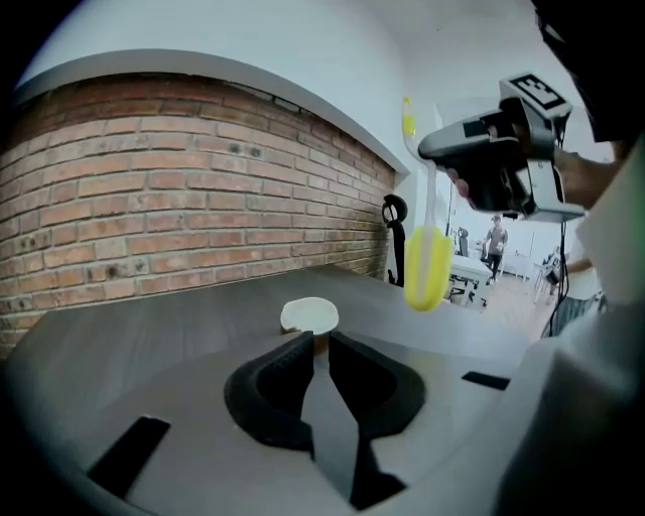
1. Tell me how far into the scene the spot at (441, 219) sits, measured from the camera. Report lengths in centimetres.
About 184.0 centimetres.
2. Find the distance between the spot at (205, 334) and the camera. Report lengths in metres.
About 0.231 metres.
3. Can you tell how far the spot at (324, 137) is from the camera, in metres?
About 0.591 metres.
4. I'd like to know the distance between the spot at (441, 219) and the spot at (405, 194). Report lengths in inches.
About 53.0 inches.
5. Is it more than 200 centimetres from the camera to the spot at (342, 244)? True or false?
False.
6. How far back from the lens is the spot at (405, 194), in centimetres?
About 104.2 centimetres.
